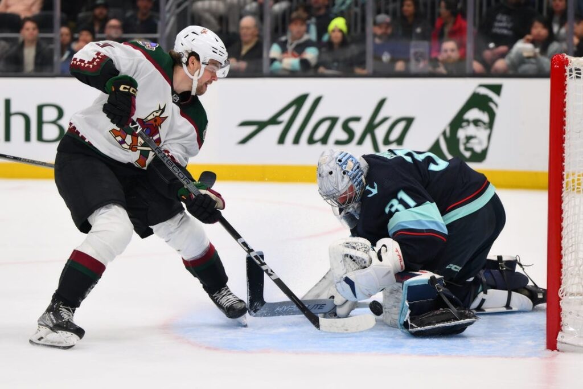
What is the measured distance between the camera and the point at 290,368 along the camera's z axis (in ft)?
16.3

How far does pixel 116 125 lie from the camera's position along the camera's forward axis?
19.0 ft

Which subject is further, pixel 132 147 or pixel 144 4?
pixel 144 4

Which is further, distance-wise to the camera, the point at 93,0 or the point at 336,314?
the point at 93,0

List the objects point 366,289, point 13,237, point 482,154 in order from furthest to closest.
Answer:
point 482,154, point 13,237, point 366,289

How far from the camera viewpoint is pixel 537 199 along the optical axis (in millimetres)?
13187

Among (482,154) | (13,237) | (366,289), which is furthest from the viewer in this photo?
(482,154)

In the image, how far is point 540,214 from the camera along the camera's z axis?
11.7 metres

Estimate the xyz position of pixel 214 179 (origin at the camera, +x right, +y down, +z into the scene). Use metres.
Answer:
(-0.26, -0.05, 6.46)

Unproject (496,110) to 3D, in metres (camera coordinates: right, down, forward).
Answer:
(1.57, -0.64, 14.41)

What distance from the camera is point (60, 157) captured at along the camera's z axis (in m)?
5.98

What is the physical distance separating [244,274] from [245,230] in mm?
2430

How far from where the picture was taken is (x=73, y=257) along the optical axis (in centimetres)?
546

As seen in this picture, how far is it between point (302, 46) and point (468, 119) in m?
1.71

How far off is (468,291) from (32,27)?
10.3m

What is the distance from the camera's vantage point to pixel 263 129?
15109mm

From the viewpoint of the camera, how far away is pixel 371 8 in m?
15.1

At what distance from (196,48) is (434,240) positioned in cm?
105

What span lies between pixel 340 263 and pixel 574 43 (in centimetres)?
926

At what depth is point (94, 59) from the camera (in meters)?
5.70

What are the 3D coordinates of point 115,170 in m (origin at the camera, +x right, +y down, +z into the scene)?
(-0.57, -0.08, 6.06)

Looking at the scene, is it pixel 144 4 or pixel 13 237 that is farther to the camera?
pixel 144 4

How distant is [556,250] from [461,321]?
458 millimetres
